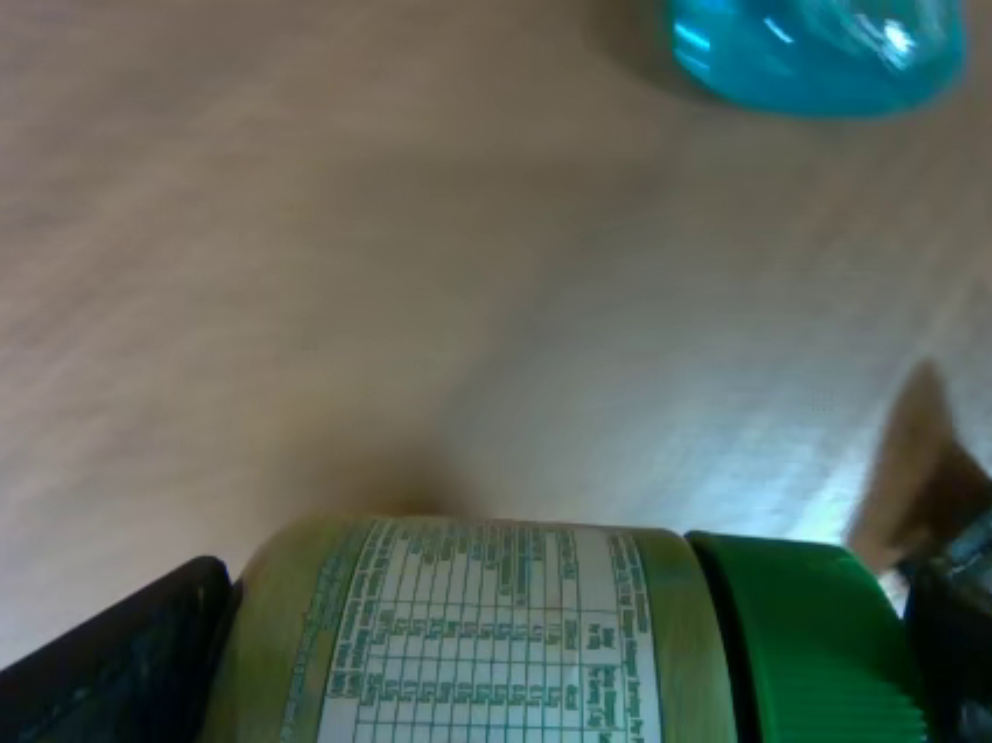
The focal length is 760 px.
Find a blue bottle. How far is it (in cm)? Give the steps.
Location: (813, 8)
Edges: (664, 10), (962, 10)
Apparent span = 962 - 664 = 298 px
Real span ~ 8.1 cm
Depth = focal length * real span / apparent span = 760 * 8.1 / 298 = 20.7 cm
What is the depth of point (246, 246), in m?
0.16
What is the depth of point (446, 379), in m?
0.18
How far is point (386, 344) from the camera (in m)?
0.17
